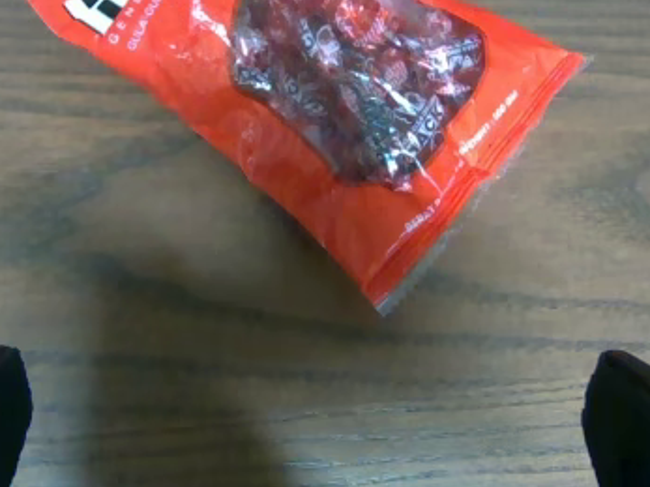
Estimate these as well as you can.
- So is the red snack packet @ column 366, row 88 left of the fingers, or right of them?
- Looks like right.
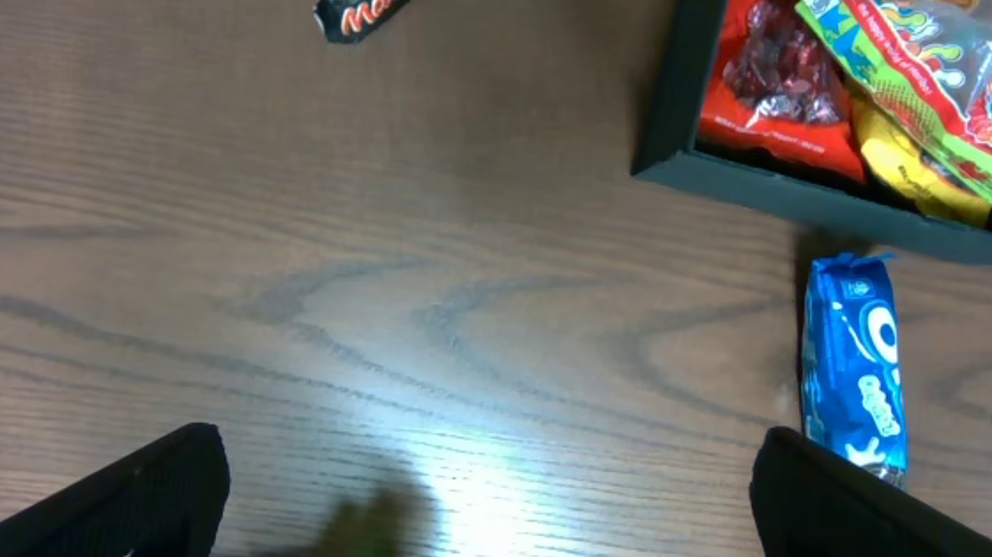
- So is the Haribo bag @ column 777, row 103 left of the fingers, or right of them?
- Looks like right.
